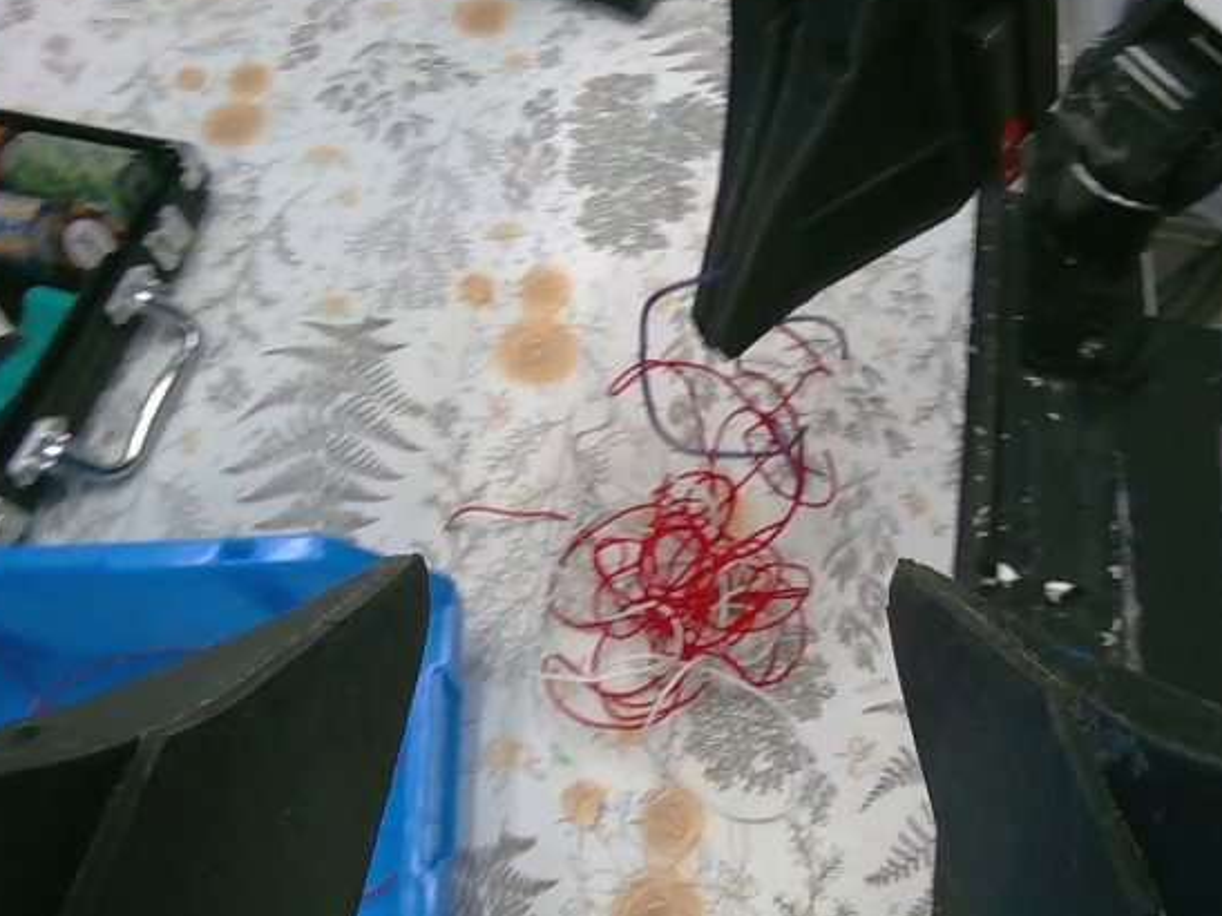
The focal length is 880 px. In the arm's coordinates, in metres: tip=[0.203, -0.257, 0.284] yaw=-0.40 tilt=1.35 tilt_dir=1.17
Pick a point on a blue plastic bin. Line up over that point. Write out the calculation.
Blue plastic bin: pixel (70, 622)
Where the gripper would land: (645, 790)
Offset right in the picture ≈ -0.241 m
Offset up in the picture ≈ 0.056 m
Picture right, in the arm's axes = (cos(yaw), sin(yaw)) = (cos(-0.40), sin(-0.40)) = (0.921, -0.389)
Picture up, in the arm's axes = (-sin(yaw), cos(yaw)) = (0.389, 0.921)
Move = offset right × picture right + offset up × picture up = -0.241 × (0.921, -0.389) + 0.056 × (0.389, 0.921) = (-0.200, 0.145) m
Target = tip + move = (0.203, -0.257) + (-0.200, 0.145) = (0.003, -0.112) m
Distance to move = √((-0.200)² + 0.145²) = 0.247 m
Lined up to begin with (within 0.02 m)? 0.247 ≥ 0.02, so no
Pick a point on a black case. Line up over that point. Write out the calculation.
Black case: pixel (21, 454)
Where the gripper would land: (645, 790)
Offset right in the picture ≈ -0.300 m
Offset up in the picture ≈ 0.142 m
Picture right, in the arm's axes = (cos(yaw), sin(yaw)) = (cos(-0.40), sin(-0.40)) = (0.921, -0.389)
Picture up, in the arm's axes = (-sin(yaw), cos(yaw)) = (0.389, 0.921)
Move = offset right × picture right + offset up × picture up = -0.300 × (0.921, -0.389) + 0.142 × (0.389, 0.921) = (-0.221, 0.247) m
Target = tip + move = (0.203, -0.257) + (-0.221, 0.247) = (-0.018, -0.010) m
Distance to move = √((-0.221)² + 0.247²) = 0.331 m
Lined up to begin with (within 0.02 m)? 0.331 ≥ 0.02, so no
